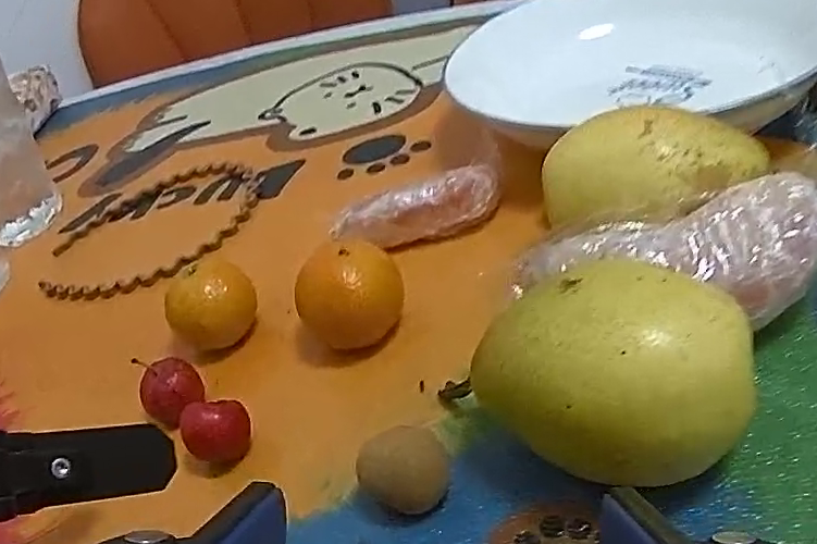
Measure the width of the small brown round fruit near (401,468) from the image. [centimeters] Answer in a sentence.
The breadth of the small brown round fruit near (401,468) is about 2.8 cm.
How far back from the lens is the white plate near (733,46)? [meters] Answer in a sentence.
From the viewpoint of this photo, the white plate near (733,46) is 0.409 m away.
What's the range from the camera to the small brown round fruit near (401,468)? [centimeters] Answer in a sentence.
From the lens, the small brown round fruit near (401,468) is about 23.3 cm away.
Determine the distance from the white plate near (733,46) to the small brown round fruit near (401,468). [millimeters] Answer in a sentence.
The direct distance between the white plate near (733,46) and the small brown round fruit near (401,468) works out to 310 mm.
